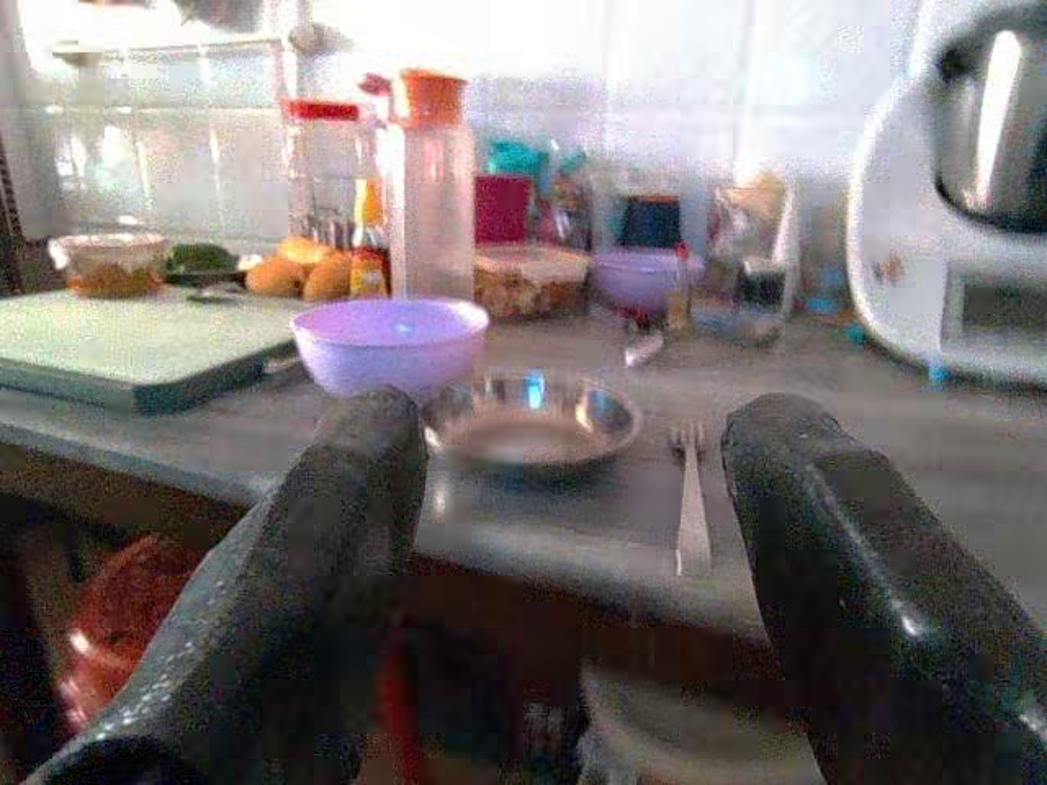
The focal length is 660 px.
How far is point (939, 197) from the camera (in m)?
0.623
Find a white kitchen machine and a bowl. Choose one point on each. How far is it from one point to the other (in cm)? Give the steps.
White kitchen machine: at (946, 219), depth ≈ 61.4 cm
Bowl: at (383, 358), depth ≈ 42.3 cm
Offset in the image plane ≈ 50.6 cm
Depth offset = 61.4 - 42.3 = 19.1 cm
Total distance = √(offset in the image plane² + depth offset²) = √(50.6² + 19.1²) = 54.1 cm
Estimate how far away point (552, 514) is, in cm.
34.6
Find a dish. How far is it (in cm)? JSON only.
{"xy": [514, 421], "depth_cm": 44.5}
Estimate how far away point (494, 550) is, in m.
0.323
